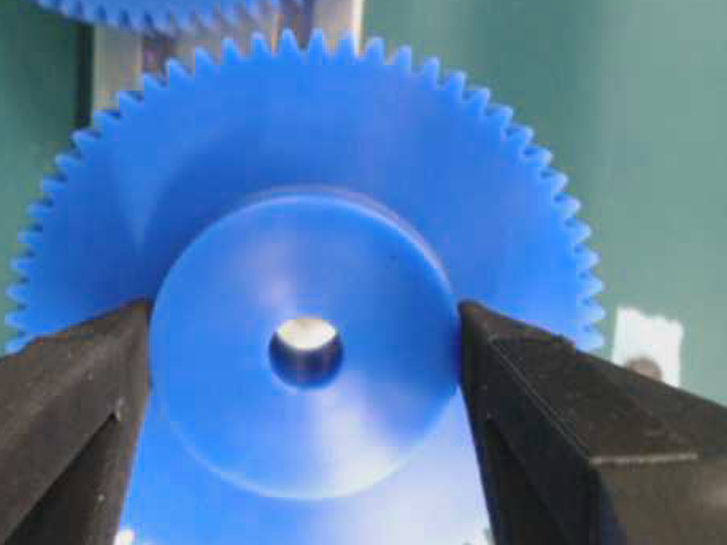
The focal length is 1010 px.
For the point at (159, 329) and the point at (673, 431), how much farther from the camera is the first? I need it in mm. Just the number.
61
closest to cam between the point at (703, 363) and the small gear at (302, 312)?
small gear at (302, 312)
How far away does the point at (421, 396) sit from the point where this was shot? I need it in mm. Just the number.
160
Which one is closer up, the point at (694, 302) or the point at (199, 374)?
point at (199, 374)
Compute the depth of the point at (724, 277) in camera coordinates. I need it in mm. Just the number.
245
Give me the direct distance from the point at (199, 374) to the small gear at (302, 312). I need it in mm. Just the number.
19
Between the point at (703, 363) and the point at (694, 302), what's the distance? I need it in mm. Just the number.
15
